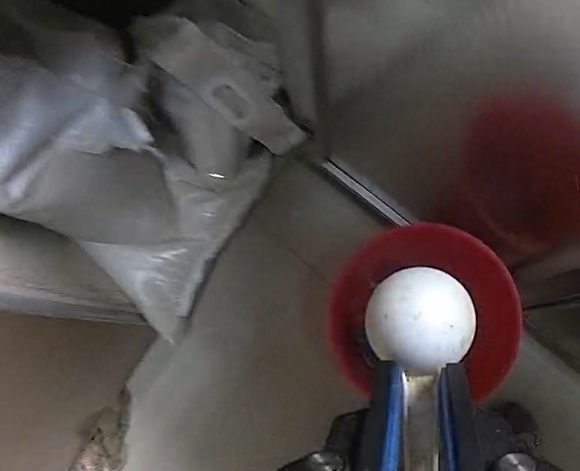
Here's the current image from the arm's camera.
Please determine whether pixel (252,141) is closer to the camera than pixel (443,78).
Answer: No
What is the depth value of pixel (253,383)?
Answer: 74.6 centimetres
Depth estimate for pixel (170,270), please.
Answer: 64.0 centimetres
